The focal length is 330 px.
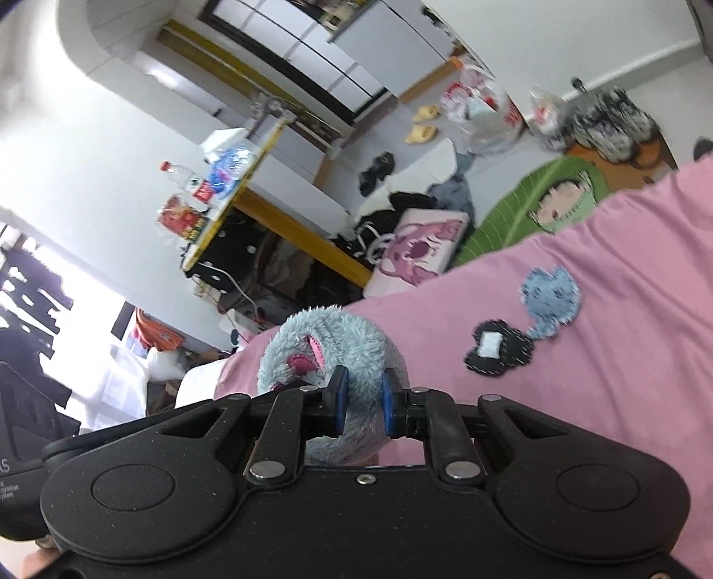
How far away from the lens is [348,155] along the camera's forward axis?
2606 millimetres

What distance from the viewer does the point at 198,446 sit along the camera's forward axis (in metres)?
0.06

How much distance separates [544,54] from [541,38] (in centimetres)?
6.2

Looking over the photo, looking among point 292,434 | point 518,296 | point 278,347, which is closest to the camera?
point 292,434

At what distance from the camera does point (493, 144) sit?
45.57 inches

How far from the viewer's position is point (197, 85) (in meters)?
2.29

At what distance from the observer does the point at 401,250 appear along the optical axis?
1172 millimetres

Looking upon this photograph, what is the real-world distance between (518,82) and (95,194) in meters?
1.95

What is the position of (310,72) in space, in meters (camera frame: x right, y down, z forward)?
(-0.517, -2.044, 2.534)

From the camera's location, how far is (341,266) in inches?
47.79

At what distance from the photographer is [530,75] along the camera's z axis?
0.89m

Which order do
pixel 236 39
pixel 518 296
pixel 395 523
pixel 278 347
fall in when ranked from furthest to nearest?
1. pixel 236 39
2. pixel 518 296
3. pixel 278 347
4. pixel 395 523

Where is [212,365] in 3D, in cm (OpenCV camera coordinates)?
(-53.4, 24.7, 104.9)

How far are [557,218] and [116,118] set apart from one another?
193.0 centimetres

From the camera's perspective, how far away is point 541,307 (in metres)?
0.28

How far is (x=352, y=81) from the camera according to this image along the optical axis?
258.2cm

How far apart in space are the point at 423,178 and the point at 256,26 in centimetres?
230.8

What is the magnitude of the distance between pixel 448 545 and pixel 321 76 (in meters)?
3.28

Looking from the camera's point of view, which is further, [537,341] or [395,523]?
[537,341]

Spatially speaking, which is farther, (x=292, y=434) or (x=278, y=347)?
(x=278, y=347)

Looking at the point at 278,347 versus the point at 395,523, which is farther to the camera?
the point at 278,347

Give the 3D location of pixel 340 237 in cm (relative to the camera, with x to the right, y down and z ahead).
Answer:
(-12.8, -28.0, 162.2)

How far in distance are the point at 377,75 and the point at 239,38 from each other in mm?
1452
